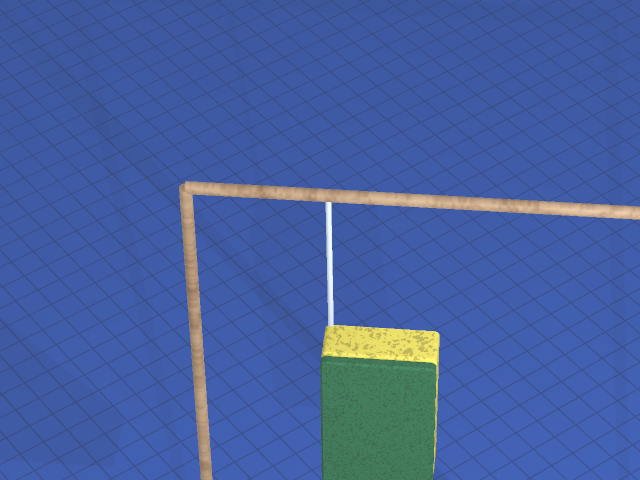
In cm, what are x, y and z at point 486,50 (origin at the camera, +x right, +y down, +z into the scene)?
(12.5, -14.2, 187.2)

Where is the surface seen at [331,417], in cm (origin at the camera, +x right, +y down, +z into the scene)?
(0.6, 9.1, 127.6)

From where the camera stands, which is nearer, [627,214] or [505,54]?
[627,214]

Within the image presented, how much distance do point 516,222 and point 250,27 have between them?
0.963 ft

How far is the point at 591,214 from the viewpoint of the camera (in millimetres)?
1196

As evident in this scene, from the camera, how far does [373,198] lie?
120.5 centimetres

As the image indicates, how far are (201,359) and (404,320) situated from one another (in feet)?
1.265

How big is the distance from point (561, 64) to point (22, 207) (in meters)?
0.417

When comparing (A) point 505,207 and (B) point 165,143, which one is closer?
(A) point 505,207

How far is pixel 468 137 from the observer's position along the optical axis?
1798mm

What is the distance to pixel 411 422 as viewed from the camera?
1273 millimetres

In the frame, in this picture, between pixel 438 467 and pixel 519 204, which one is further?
pixel 438 467

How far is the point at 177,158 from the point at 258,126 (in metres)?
0.067

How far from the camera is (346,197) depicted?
1.206 m

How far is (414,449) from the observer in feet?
4.220

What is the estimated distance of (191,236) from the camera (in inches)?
48.60

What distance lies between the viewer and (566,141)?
1.793 metres
